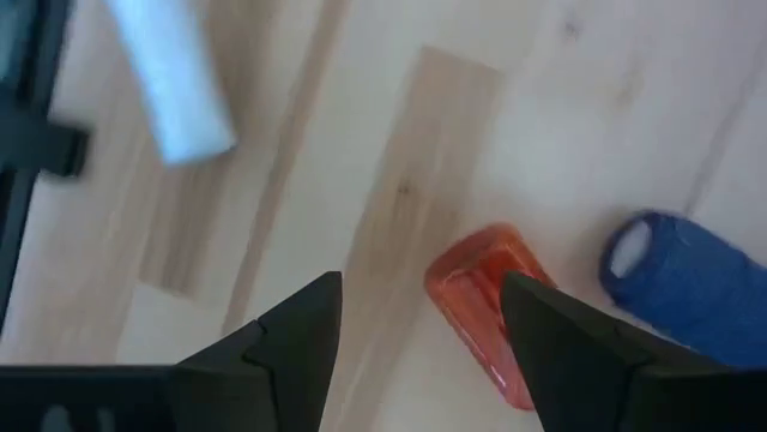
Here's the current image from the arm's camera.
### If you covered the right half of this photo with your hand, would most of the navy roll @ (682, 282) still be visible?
no

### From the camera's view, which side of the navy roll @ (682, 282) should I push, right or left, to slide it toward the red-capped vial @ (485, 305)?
right

